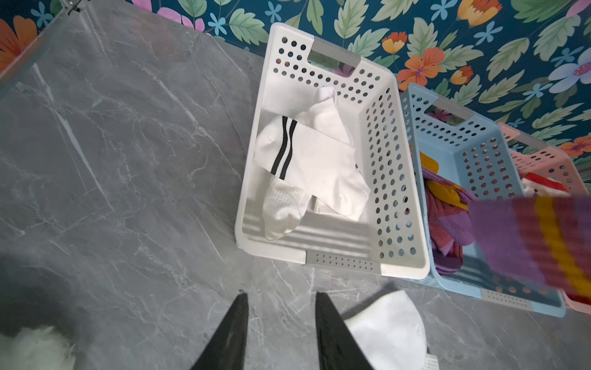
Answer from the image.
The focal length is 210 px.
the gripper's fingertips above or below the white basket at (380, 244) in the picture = below
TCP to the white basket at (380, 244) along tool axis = 6.2 inches
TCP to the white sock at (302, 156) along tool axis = 7.5 inches
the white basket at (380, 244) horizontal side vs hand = right
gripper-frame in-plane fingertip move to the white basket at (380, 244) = right: 5.2 inches and down: 4.3 inches
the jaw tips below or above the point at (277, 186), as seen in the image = below
